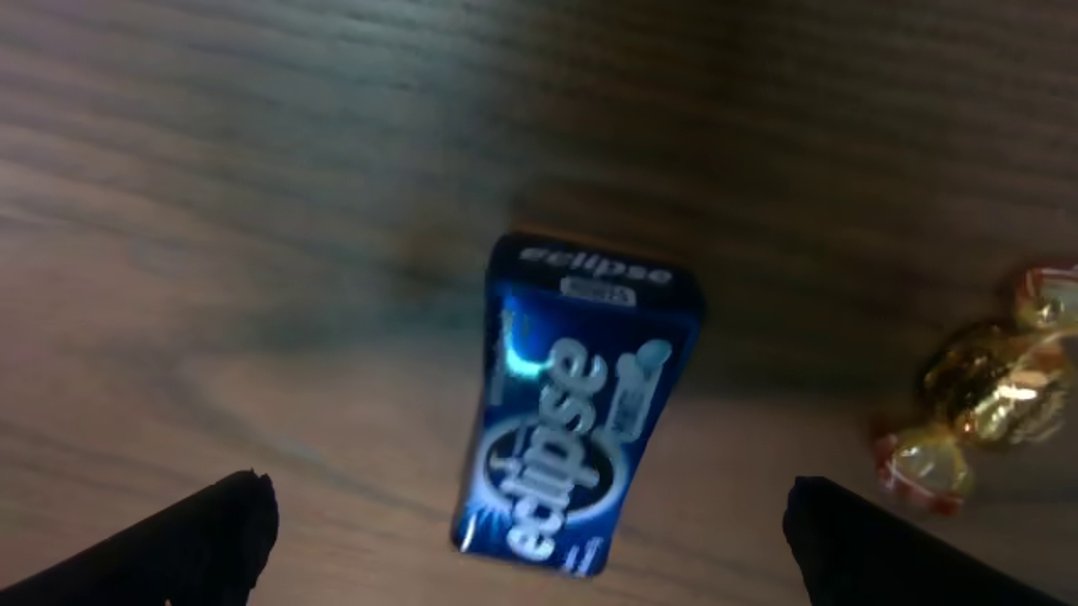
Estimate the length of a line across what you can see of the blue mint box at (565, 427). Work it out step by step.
Real span ≈ 7.1 cm
Endpoints: (536, 564), (604, 251)
Span in the image = √((604 - 536)² + (564 - 251)²) = 320 px
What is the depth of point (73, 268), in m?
0.126
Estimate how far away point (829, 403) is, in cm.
12.6
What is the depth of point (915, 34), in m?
0.091
